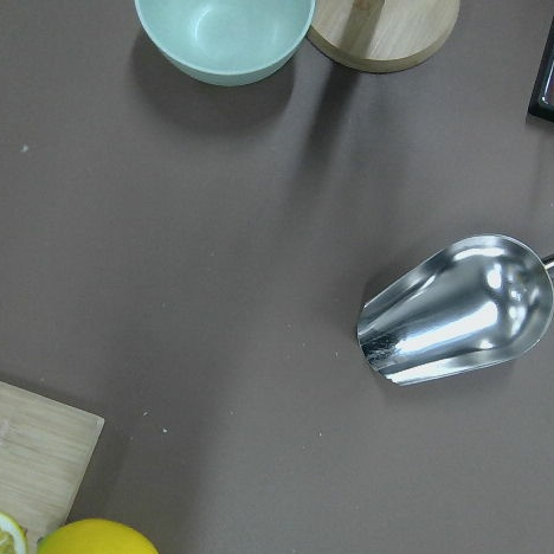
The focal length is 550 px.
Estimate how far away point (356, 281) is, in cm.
44.5
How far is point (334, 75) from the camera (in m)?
0.470
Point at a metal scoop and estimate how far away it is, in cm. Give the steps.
Location: (471, 308)
Opposite edges: (495, 235), (526, 349)
Span in the image = sqrt((526 - 495)^2 + (349 - 235)^2) = 118 px
Real span: about 9.0 cm
Distance = focal length * real span / span in the image = 550 * 9.0 / 118 = 41.9 cm
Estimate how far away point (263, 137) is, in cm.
45.6
